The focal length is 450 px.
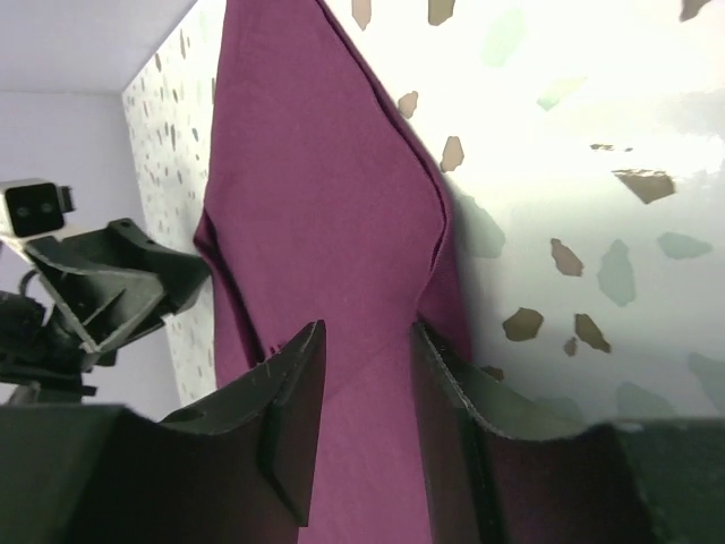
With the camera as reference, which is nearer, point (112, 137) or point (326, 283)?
point (326, 283)

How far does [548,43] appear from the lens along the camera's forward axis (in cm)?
9.7

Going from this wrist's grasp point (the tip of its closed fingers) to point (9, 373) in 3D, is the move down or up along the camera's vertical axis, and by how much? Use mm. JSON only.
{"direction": "down", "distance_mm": 62}

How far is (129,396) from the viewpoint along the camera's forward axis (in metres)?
0.748

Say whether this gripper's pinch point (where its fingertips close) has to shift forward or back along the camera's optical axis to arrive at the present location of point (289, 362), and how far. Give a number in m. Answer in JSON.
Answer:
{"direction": "back", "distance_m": 0.044}

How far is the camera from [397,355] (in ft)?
0.545

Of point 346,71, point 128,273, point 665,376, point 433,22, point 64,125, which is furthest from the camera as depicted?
point 64,125

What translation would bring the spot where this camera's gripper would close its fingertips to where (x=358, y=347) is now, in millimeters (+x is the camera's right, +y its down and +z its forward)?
(-4, 11, 39)

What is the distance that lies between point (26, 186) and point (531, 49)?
40.3 cm

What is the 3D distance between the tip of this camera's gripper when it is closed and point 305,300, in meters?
0.083

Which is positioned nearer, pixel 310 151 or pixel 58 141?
pixel 310 151

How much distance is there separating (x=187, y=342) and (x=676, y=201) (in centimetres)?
57.5

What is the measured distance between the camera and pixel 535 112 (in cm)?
10.4

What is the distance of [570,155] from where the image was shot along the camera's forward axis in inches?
3.87

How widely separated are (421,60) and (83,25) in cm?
33.0

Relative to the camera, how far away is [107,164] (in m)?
0.662

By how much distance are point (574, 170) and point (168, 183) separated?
457 mm

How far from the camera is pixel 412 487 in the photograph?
0.559 ft

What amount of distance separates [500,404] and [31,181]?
17.01 inches

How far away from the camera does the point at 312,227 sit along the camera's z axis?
0.204m

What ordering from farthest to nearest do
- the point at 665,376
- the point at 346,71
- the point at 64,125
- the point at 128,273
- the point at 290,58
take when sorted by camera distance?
the point at 64,125
the point at 128,273
the point at 290,58
the point at 346,71
the point at 665,376

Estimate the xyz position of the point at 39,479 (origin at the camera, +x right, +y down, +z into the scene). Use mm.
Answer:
(-23, 14, 30)

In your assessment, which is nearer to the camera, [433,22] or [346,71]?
[433,22]

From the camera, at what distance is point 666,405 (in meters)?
0.091

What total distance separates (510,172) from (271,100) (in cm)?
14.0

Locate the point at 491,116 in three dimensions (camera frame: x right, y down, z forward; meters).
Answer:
(0.031, -0.042, 0.114)

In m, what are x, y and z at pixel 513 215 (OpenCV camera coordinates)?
(0.036, -0.016, 0.114)
